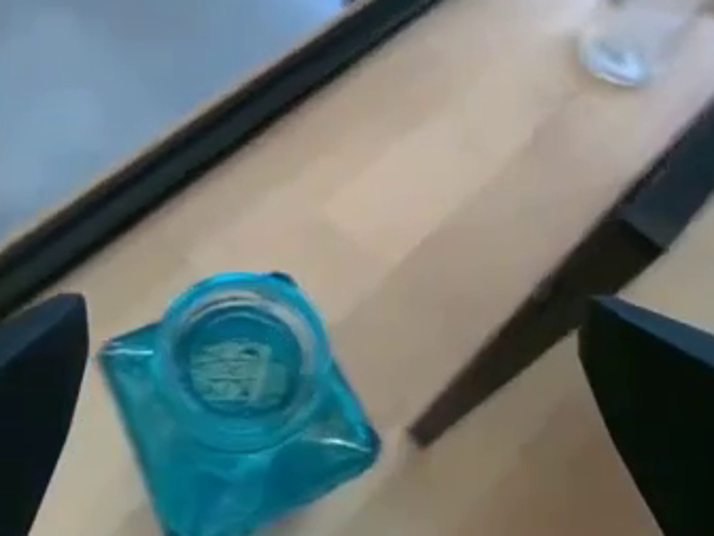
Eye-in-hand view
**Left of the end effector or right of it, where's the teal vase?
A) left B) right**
A

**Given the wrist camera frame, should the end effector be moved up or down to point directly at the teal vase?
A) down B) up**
A

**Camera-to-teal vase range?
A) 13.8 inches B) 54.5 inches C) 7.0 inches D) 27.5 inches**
C

